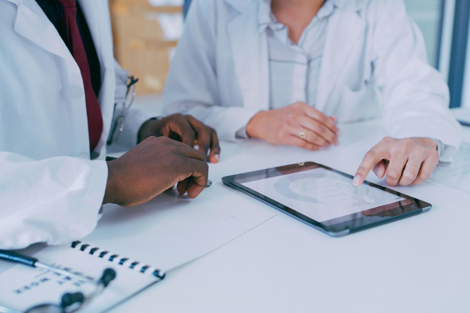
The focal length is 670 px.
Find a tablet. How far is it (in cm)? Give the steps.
Pixel: (326, 197)
Endpoints: (221, 178), (427, 209)
Apparent span = √((427 − 221)² + (209 − 178)²) = 208 px
Physical span ≈ 22.5 cm
Depth = focal length × physical span / apparent span = 670 × 22.5 / 208 = 72.5 cm
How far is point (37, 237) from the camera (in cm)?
61.3
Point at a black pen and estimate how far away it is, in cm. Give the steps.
Pixel: (113, 158)
Endpoints: (105, 158), (211, 184)
Apparent span = √((211 − 105)² + (184 − 158)²) = 109 px
Physical span ≈ 12.4 cm
Depth = focal length × physical span / apparent span = 670 × 12.4 / 109 = 76.2 cm
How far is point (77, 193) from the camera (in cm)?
64.5
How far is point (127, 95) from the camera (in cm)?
106.1
